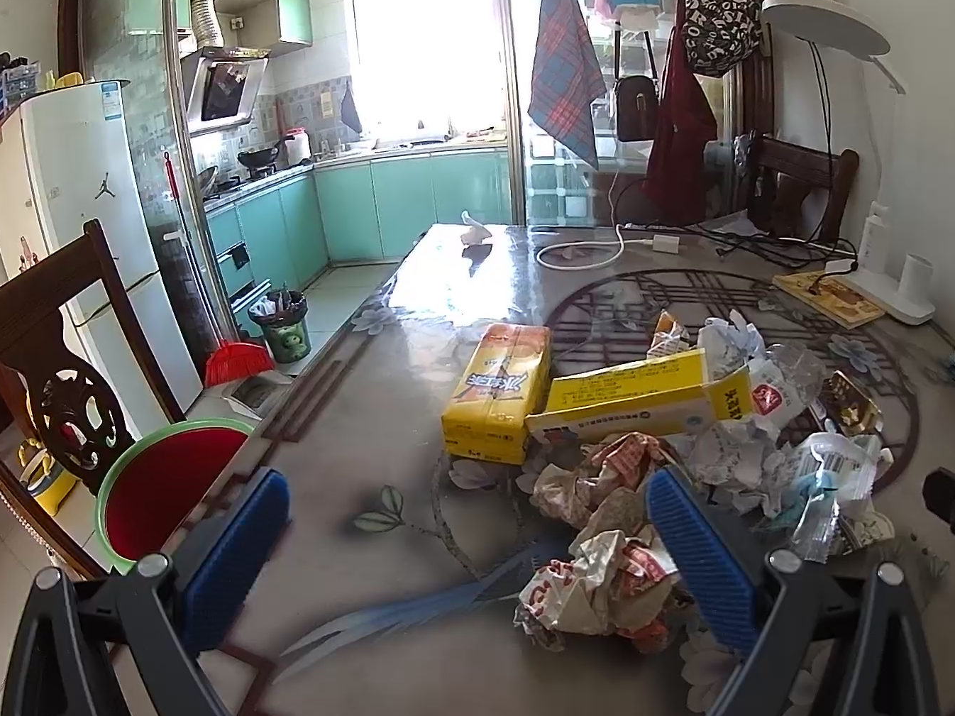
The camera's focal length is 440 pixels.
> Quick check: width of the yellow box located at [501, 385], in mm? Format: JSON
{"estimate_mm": 59}
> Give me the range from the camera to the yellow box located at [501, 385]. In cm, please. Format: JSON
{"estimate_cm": 31}
